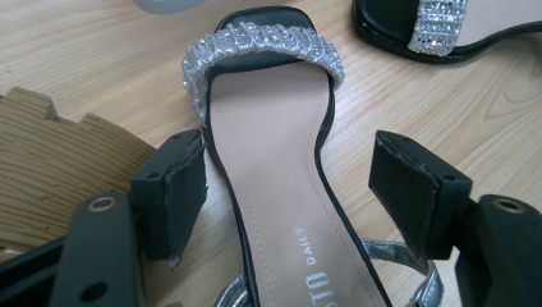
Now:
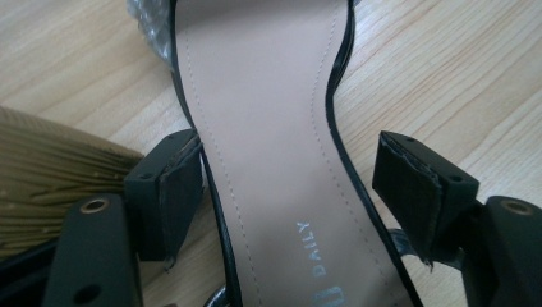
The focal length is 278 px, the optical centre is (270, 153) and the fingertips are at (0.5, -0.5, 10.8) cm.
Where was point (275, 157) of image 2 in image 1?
[279, 186]
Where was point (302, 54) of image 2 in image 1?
[298, 120]
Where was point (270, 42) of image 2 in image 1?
[275, 111]
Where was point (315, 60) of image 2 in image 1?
[306, 125]
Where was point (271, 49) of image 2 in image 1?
[276, 116]
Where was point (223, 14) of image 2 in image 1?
[243, 91]
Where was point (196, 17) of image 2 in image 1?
[225, 92]
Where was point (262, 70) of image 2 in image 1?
[270, 130]
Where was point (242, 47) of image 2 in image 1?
[256, 114]
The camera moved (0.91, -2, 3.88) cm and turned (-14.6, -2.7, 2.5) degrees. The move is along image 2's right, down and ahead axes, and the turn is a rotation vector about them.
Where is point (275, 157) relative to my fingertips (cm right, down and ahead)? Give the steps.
Match in image 1: (279, 186)
Lens distortion: small
Without the rotation = (279, 186) rotated by (14.6, 2.7, -2.5) degrees = (292, 114)
Shift in y = 114 - 157 = -43 px
Pixels from centre = 114 - 153 = -39 px
Depth = (focal length × move down - pixels from centre × move ahead) / shift = (278 × (-2) - (-39) × 3.88) / (-43) = (-556 - (-151.32)) / (-43) = -404.68 / (-43) = 9.4 cm
Right of the camera = (x - centre x) × depth / focal length = (275 - 270) × 9.4 / 278 = 0.2 cm
Down from the camera = (y - centre y) × depth / focal length = (157 - 153) × 9.4 / 278 = 0.1 cm
From the fingertips = (right, down, depth) - fingertips = (0.2, 0.1, 9.4) - (0.5, -0.5, 10.8) = (-0.3, 0.6, -1.4) cm
Would closing now pinch that exact spot? yes
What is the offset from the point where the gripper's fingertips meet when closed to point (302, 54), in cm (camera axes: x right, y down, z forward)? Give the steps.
Match in image 1: (298, 120)
Lens distortion: small, but the point shifts too little to triangulate reliably
Depth ≈ 11.7 cm
Right of the camera = (x - centre x) × depth / focal length = (302 - 270) × 11.7 / 278 = 1.3 cm
Down from the camera = (y - centre y) × depth / focal length = (54 - 153) × 11.7 / 278 = -4.2 cm
From the fingertips = (right, down, depth) - fingertips = (1.3, -4.2, 11.7) - (0.5, -0.5, 10.8) = (0.8, -3.7, 0.9) cm
Would closing now pinch that exact spot? no
